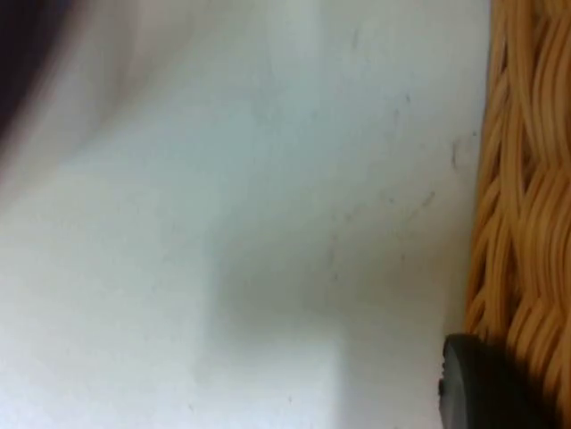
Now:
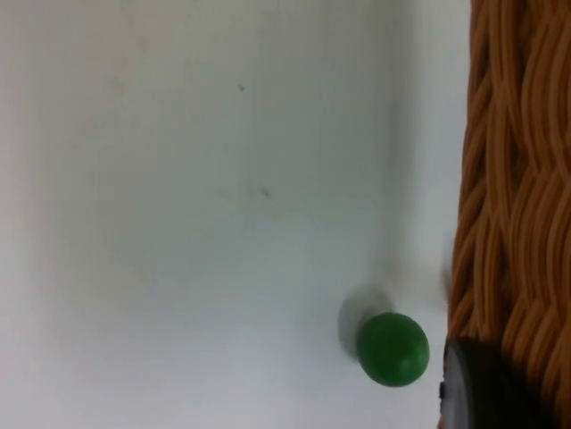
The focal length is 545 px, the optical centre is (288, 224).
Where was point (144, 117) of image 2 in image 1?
out of view
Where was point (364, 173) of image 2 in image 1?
out of view
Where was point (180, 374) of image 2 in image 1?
out of view
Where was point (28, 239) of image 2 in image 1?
out of view
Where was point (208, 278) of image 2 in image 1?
out of view
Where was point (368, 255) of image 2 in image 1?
out of view
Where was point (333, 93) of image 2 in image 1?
out of view
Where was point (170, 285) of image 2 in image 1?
out of view
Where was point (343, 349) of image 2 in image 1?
out of view
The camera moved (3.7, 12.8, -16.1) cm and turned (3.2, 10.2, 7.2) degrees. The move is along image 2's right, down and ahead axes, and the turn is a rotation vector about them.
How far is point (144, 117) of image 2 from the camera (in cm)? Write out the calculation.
Match in image 1: out of view, so can't triangulate
Depth ≈ 27.6 cm
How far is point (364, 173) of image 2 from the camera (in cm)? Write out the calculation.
Match in image 1: out of view, so can't triangulate
Depth ≈ 33.5 cm
